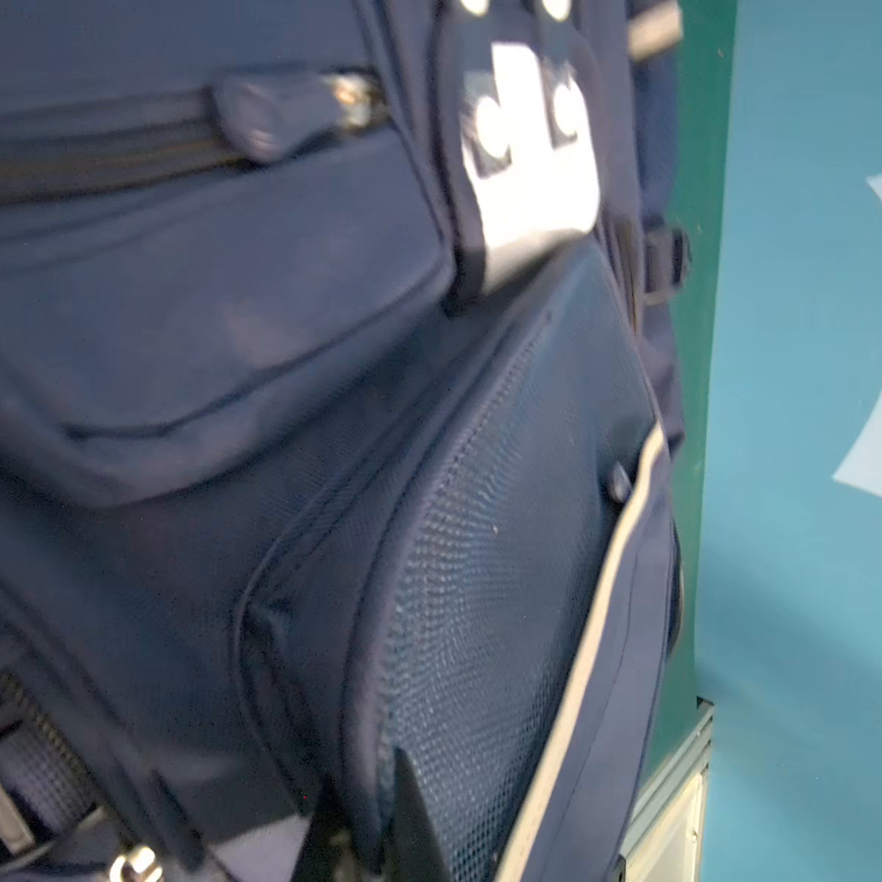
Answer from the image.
Question: Would it be wrong to deny that the grey reflective strip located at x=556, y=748 is to the right of the zip slider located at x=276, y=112, from the camera's perspective?
Answer: yes

Question: Were both items moved onto the same ray from the camera without changing their distances, which would be the occluded one, the grey reflective strip or the zip slider?
Answer: the grey reflective strip

Question: If a visual-servo error is the zip slider's pixel position minus the grey reflective strip's, does the x part of that error point left or right?
Answer: left

Question: Cropping slivers off the image's lower edge, which object is lost sooner, the grey reflective strip or the zip slider?
Answer: the grey reflective strip

